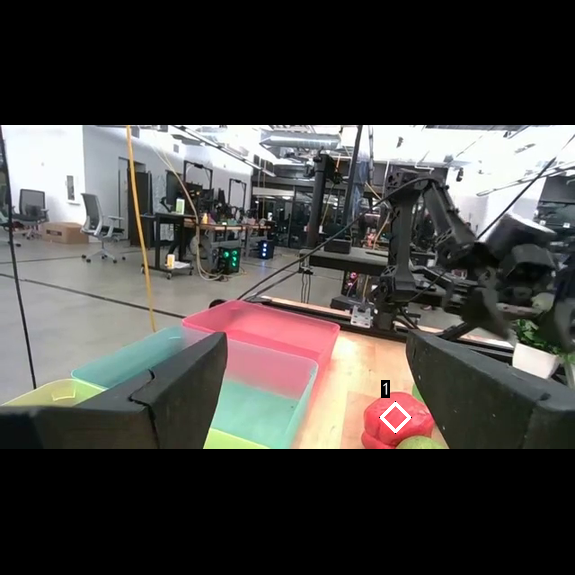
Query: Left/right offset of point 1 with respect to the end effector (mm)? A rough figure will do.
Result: right 106
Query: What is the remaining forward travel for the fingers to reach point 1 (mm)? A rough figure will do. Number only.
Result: 158
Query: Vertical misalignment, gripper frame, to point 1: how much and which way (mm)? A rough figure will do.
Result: down 187
